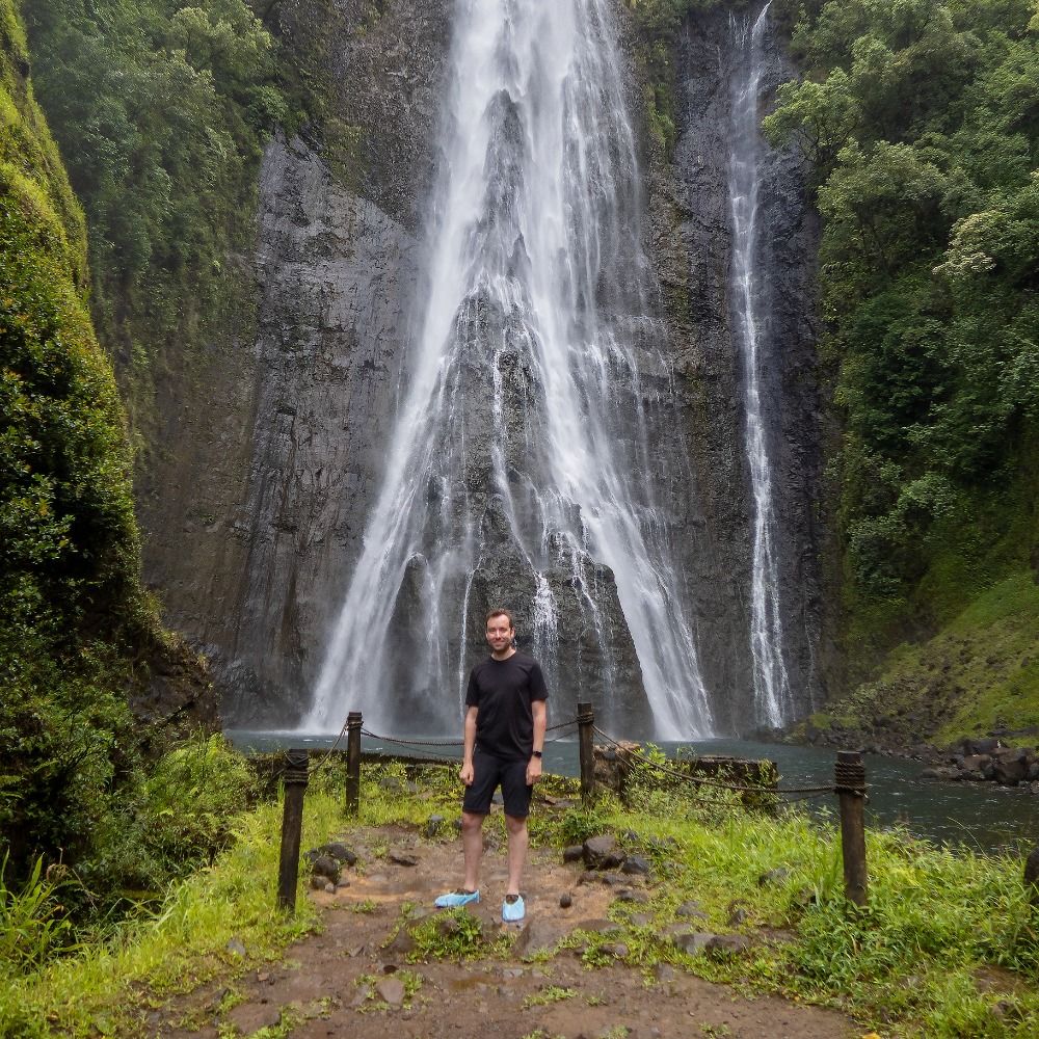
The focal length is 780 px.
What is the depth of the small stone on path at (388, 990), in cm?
377.0
